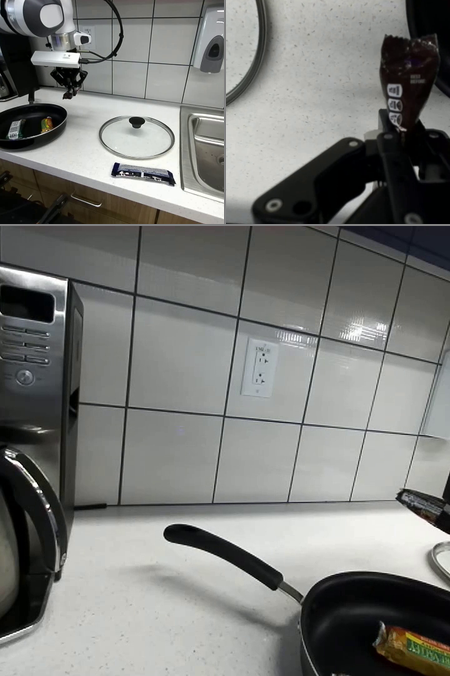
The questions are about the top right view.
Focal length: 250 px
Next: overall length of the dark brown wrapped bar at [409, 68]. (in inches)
2 in
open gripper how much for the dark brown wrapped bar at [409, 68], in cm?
3 cm
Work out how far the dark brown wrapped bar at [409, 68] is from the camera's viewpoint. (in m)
0.13 m
